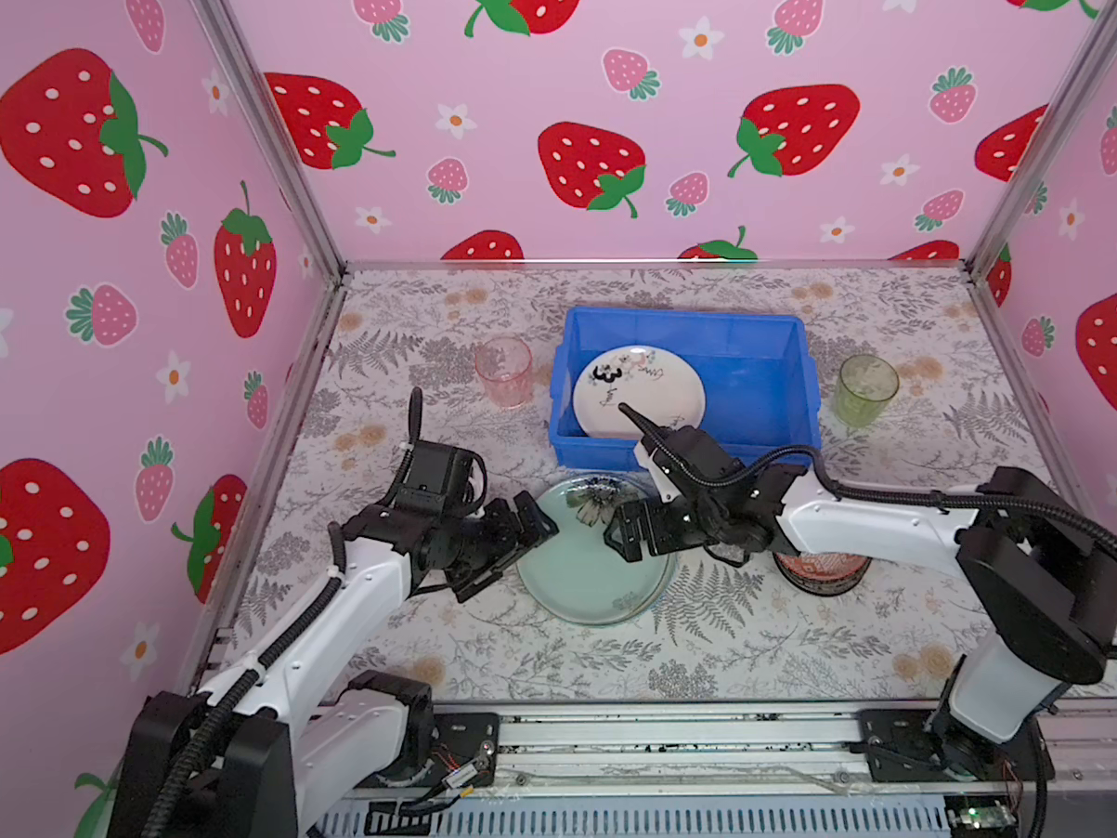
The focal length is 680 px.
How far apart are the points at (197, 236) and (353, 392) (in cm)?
31.7
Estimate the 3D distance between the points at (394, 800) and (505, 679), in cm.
16.0
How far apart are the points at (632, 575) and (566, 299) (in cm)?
51.2
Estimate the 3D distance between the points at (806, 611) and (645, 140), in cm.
72.2
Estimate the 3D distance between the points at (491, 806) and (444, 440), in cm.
46.8
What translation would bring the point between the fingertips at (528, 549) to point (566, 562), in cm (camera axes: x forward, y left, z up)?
1.3, -4.7, -2.1
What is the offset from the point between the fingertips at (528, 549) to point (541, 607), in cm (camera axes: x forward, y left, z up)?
-0.8, -1.7, -6.9
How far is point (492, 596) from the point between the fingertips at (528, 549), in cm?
8.3
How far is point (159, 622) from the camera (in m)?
0.807
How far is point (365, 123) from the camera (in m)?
1.053
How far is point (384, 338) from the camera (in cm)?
114.3
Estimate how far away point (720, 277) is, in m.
1.231
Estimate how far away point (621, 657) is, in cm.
82.3
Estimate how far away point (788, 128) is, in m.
1.070
